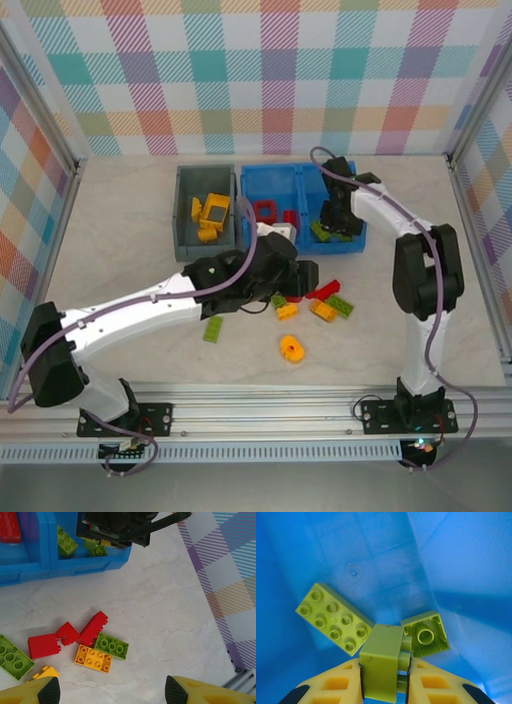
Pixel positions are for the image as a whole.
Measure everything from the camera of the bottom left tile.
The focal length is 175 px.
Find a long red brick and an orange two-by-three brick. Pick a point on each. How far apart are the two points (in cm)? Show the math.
Long red brick: at (93, 629), depth ≈ 29.7 cm
Orange two-by-three brick: at (93, 659), depth ≈ 29.6 cm
Difference across the image ≈ 5.1 cm
Depth difference = 29.7 − 29.6 = 0.1 cm
Total distance = √(difference across the image² + depth difference²) = √(5.1² + 0.1²) = 5.1 cm
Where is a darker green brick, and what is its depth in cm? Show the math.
Location: (111, 645)
Edge pixels: (96, 640), (127, 651)
Size in the image = √((127 − 96)² + (651 − 640)²) = 33 px
Actual size ≈ 6.1 cm
Depth = focal length × actual size ÷ size in the image = 175 × 6.1 ÷ 33 = 32.3 cm
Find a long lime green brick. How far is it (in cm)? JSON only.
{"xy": [7, 657], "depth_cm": 24.1}
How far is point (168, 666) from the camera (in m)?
0.39
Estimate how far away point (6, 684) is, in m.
0.25
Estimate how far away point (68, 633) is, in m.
0.28
